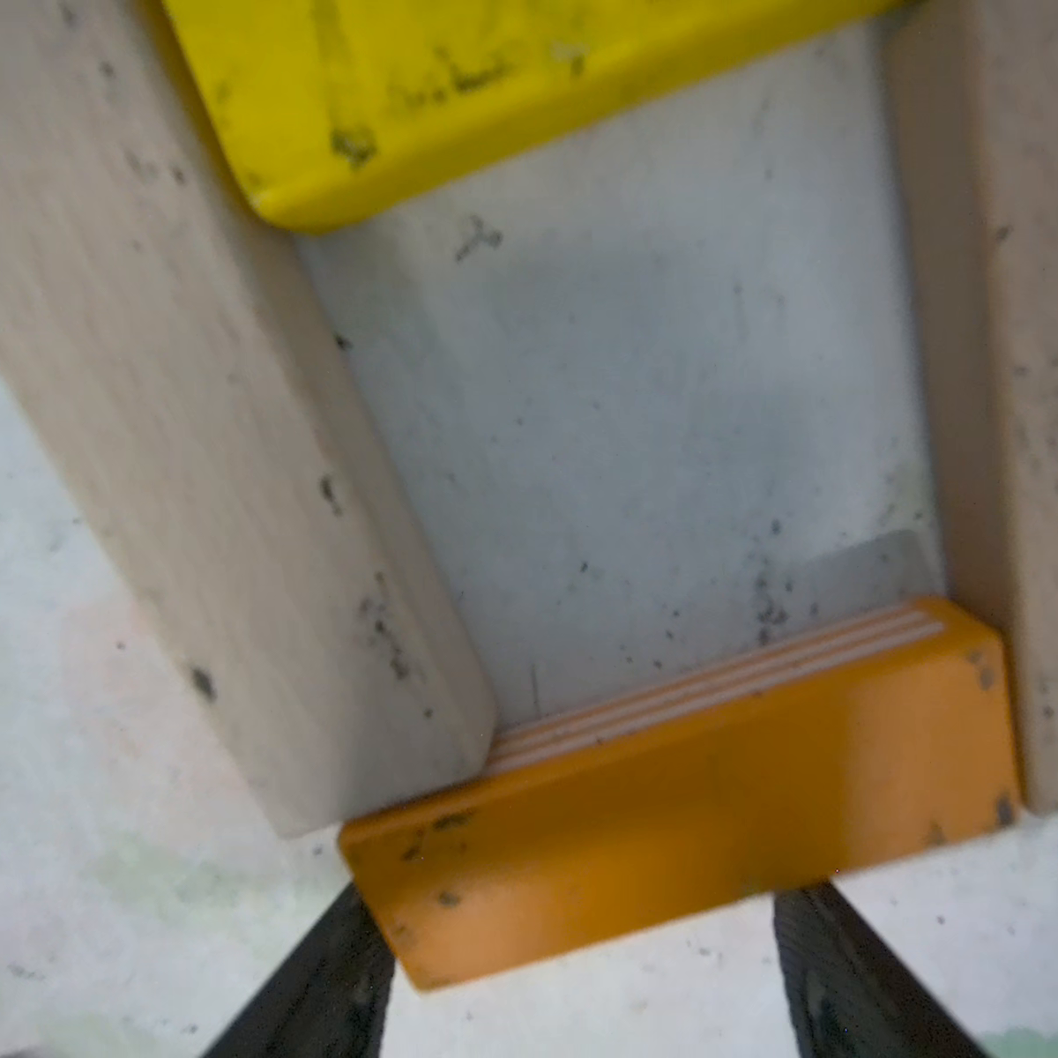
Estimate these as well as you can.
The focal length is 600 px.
Q: How long is the yellow block at <819, 758> from one end to the other?
A: 8.5 centimeters
